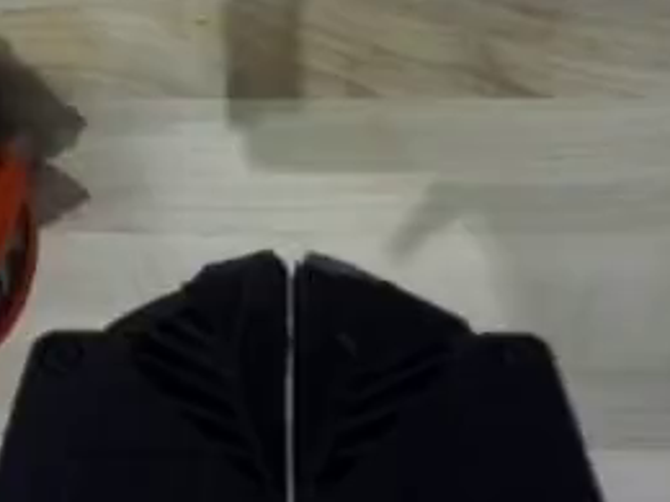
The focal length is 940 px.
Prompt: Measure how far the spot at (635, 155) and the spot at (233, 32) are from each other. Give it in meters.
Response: 0.115

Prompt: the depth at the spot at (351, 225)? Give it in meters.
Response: 0.278

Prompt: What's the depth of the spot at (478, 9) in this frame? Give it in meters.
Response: 0.238

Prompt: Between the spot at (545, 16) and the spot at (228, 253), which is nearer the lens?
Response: spot at (545, 16)

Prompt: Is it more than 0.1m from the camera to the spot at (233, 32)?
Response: yes

